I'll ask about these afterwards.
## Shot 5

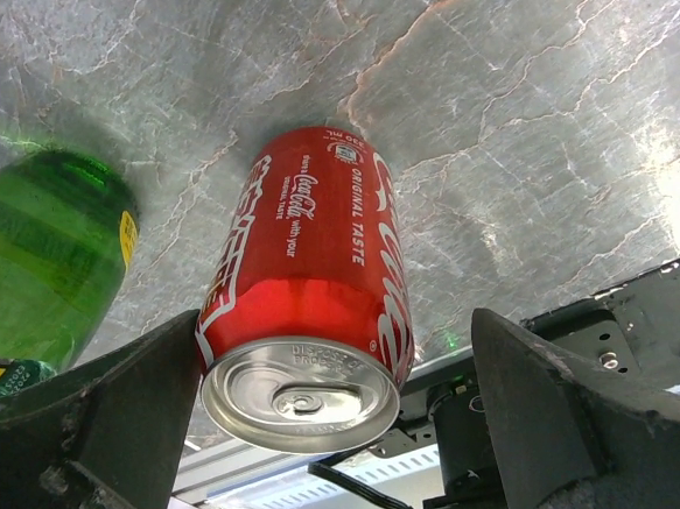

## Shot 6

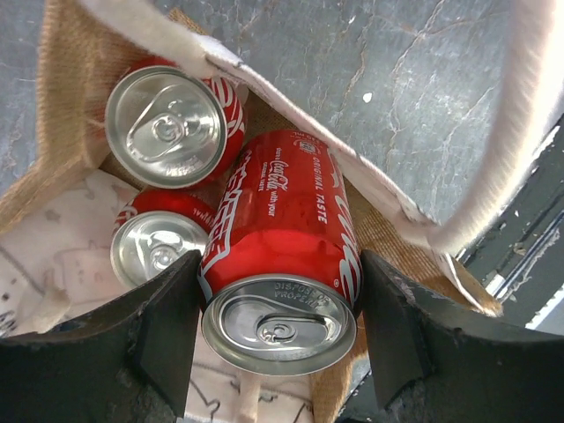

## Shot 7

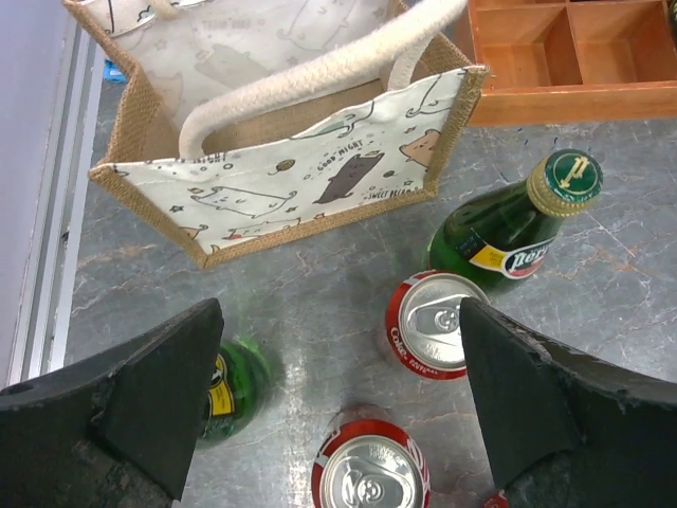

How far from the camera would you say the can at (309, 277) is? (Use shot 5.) 11.8 cm
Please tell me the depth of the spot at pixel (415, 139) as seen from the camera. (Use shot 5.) 19.7 cm
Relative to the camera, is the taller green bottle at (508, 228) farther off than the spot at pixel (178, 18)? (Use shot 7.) no
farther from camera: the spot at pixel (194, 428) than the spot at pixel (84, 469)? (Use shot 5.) yes
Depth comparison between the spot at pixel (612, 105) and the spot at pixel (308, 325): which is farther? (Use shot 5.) the spot at pixel (612, 105)
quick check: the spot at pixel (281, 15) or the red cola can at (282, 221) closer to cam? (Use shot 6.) the red cola can at (282, 221)
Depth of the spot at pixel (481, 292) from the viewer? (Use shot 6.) 15.1 cm
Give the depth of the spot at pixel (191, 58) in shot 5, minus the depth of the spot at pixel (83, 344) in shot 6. 11.8 cm
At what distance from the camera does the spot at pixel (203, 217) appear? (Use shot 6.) 17.6 cm
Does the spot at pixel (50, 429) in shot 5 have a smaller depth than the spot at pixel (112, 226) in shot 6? yes
